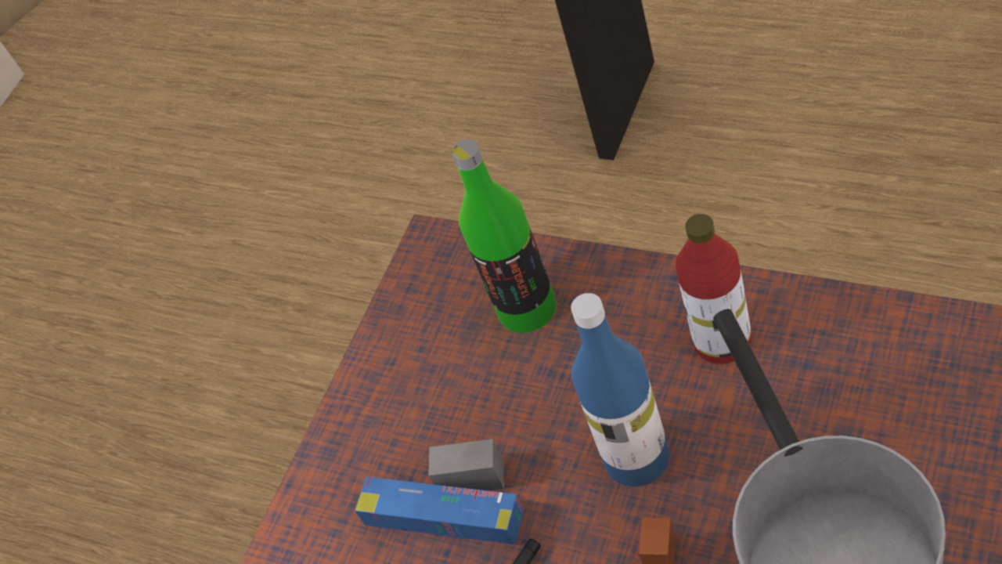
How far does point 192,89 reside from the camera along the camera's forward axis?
350.3cm

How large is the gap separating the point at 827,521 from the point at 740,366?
18.9 centimetres

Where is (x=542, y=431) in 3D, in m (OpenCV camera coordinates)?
(0.048, 0.175, 1.589)

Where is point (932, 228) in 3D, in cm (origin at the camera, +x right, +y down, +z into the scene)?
(86.1, -10.7, 270.2)

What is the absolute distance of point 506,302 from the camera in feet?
5.348

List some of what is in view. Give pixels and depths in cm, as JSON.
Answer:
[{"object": "bottle", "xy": [502, 246], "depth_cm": 154.3}]

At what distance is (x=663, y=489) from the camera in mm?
1506

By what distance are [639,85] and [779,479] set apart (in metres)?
1.799

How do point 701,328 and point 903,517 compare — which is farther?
point 701,328

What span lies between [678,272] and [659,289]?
0.612 ft

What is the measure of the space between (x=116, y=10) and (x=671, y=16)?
158.4 centimetres

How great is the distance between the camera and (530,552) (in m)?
1.485

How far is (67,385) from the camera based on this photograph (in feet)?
9.868

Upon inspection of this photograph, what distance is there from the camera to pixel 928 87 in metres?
2.918

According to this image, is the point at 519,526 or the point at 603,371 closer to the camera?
the point at 603,371

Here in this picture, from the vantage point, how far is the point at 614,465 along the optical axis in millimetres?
1488

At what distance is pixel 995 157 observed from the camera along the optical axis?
108.92 inches

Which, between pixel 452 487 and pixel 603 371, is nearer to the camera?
pixel 603 371
